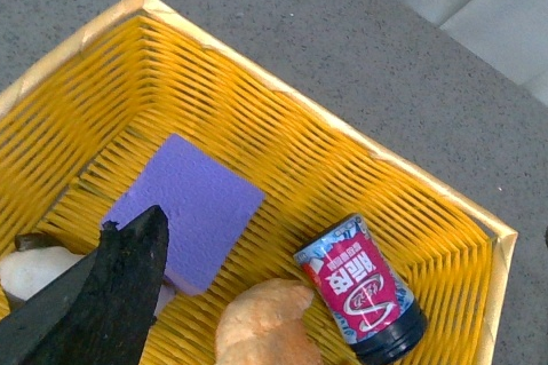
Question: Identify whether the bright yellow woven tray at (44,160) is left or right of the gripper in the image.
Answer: left

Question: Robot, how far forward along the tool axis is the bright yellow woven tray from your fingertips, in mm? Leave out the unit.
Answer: 128

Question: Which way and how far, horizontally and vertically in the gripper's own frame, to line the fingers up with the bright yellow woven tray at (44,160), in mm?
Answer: 155 left, 66 down

